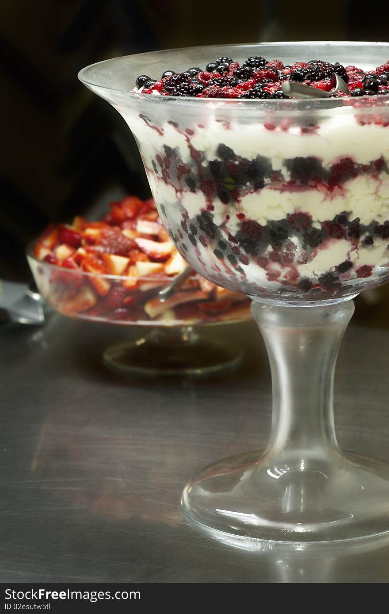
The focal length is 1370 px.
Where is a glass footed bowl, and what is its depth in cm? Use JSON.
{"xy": [148, 311], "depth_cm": 139.5}
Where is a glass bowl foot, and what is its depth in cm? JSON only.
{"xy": [173, 355], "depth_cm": 146.7}
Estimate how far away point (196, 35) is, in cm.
163.9
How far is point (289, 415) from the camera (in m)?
1.17
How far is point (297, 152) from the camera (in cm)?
100.9
